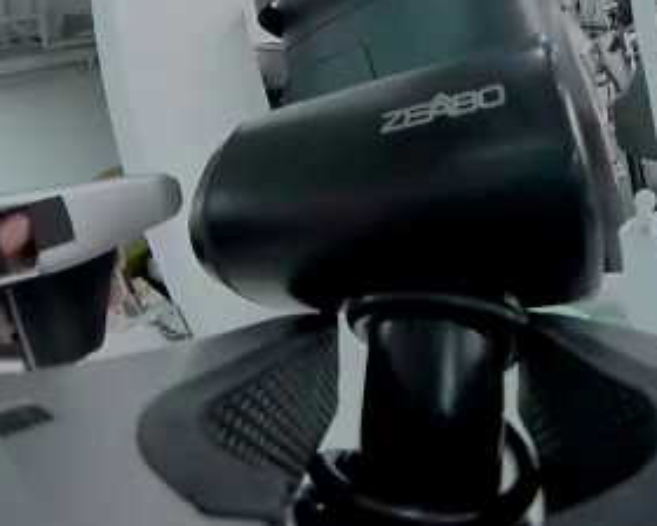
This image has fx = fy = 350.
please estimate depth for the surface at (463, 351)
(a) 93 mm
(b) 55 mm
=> (a) 93 mm
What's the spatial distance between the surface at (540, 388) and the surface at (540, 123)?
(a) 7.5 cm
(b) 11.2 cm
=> (a) 7.5 cm
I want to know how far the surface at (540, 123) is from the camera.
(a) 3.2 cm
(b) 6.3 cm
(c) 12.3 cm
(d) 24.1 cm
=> (b) 6.3 cm
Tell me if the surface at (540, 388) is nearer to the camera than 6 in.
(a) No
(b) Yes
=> (b) Yes
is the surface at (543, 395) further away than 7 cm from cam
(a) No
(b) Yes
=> (b) Yes
